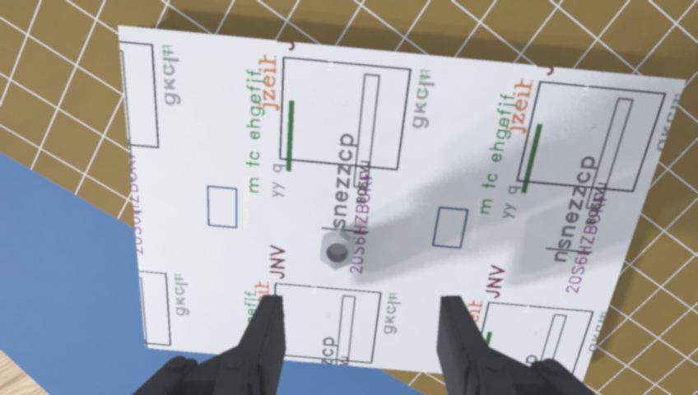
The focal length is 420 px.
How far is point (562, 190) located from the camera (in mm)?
157

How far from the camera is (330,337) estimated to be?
0.181 meters

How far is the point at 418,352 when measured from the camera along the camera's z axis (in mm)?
182

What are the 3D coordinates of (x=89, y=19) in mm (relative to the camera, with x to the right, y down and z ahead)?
(-94, -65, 152)

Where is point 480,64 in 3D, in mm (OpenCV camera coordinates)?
(45, -45, 143)

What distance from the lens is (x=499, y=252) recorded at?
16.6 centimetres

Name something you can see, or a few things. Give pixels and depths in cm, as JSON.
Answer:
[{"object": "nut", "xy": [333, 257], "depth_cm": 16.4}, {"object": "book", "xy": [389, 174], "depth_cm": 15.6}]

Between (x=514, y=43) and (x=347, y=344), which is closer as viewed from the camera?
(x=514, y=43)

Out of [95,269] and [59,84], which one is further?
[95,269]

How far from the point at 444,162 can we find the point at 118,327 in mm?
167

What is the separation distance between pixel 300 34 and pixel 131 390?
18.9cm

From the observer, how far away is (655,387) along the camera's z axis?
0.201 meters

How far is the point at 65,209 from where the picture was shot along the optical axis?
17.7 cm

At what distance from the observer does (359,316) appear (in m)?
0.177

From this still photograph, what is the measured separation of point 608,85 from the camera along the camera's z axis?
144 millimetres

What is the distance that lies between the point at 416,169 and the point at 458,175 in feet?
0.052

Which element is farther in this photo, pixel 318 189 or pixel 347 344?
pixel 347 344

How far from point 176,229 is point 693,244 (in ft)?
0.701
